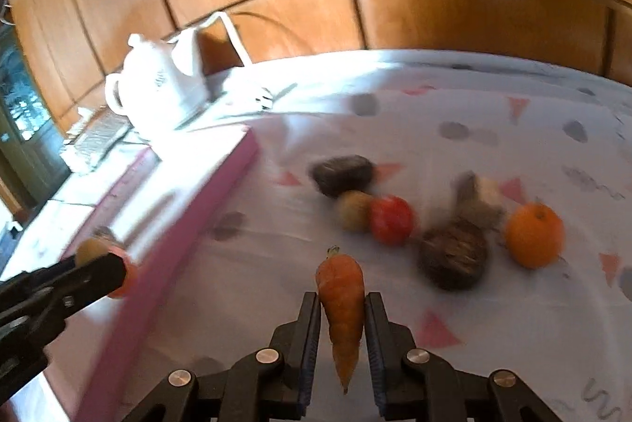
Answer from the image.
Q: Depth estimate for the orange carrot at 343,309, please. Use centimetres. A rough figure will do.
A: It's roughly 11 centimetres from the lens.
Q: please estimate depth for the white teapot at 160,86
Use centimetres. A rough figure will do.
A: The depth is 35 centimetres.
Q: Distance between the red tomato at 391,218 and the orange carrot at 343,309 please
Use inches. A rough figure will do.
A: It comes to 3 inches.
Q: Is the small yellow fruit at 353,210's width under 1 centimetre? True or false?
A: false
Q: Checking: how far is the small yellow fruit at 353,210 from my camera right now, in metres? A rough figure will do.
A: Roughly 0.18 metres from the viewpoint.
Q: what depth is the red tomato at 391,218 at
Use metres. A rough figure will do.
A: Roughly 0.17 metres.
